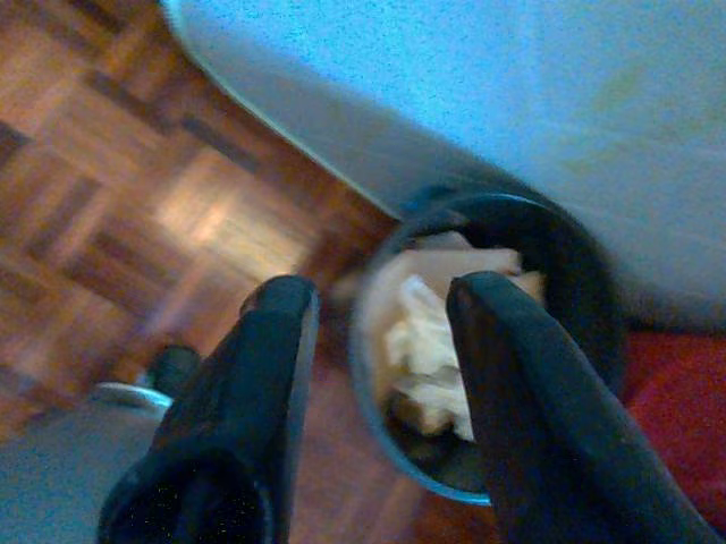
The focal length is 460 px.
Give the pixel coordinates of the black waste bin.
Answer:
[567,256]

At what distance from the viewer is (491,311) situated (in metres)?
0.081

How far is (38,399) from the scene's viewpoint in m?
0.587

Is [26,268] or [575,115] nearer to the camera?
[575,115]

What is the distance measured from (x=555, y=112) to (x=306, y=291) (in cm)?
28.1

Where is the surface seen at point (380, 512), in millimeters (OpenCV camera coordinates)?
(31, 366, 676)

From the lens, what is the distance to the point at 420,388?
46.9 cm

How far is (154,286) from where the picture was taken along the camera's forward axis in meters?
0.620

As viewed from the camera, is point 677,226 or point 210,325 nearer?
point 677,226

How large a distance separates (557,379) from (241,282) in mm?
616

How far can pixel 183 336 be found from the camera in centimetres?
62.8

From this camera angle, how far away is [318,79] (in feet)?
1.446

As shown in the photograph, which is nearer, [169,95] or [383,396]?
[383,396]

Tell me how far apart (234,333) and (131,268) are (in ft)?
2.009

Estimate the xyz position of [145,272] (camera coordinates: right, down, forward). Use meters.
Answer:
(-0.291, 0.006, 0.617)

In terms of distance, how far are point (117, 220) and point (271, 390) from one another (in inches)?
25.15

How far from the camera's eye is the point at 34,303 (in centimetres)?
58.8

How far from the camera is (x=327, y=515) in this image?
2.158ft
